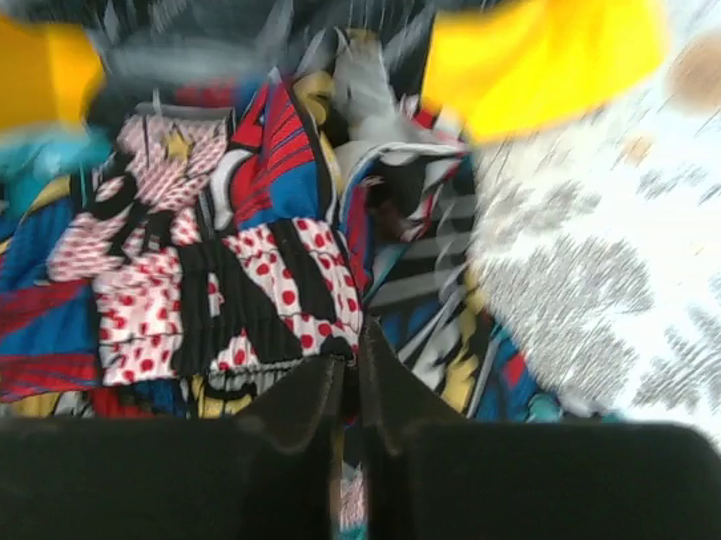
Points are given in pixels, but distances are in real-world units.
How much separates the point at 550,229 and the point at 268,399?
246 millimetres

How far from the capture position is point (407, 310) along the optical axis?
250mm

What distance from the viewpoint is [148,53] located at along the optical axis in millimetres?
229

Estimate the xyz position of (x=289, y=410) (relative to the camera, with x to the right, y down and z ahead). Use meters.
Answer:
(-0.011, 0.022, 0.083)

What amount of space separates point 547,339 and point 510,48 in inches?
6.61

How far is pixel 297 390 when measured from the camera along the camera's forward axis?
92 millimetres

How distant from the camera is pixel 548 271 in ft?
0.985

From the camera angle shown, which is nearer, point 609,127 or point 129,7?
point 129,7

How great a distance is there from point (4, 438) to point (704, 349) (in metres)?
0.350

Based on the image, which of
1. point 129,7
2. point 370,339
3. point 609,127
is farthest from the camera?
point 609,127

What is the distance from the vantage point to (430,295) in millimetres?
250

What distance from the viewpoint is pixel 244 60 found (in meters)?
0.231

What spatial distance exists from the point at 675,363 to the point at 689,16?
7.51 inches

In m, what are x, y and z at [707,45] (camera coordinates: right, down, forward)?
(0.182, -0.118, 0.271)

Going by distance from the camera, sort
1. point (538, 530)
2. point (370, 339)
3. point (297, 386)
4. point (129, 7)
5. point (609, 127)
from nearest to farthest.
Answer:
point (538, 530) < point (297, 386) < point (370, 339) < point (129, 7) < point (609, 127)

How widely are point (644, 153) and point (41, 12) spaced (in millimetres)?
313

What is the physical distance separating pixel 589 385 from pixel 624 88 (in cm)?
17.1

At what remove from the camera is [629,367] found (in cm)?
30.7

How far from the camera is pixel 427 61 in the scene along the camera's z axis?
21.4cm

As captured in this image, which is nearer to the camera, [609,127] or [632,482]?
[632,482]

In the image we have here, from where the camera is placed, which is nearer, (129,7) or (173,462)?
(173,462)

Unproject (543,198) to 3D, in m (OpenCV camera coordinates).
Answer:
(0.103, -0.040, 0.293)

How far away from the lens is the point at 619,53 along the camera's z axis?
0.739 ft
